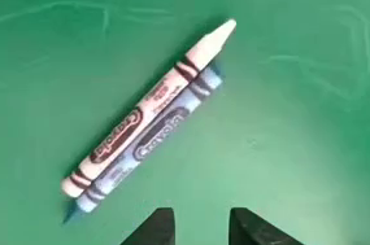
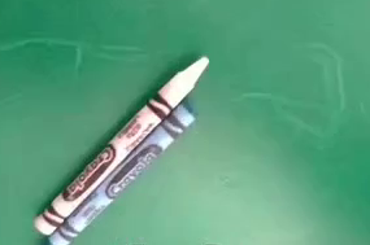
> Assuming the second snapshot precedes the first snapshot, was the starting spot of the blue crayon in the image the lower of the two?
yes
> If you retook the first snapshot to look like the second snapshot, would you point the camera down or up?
up
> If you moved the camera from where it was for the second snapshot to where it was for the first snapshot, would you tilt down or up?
down
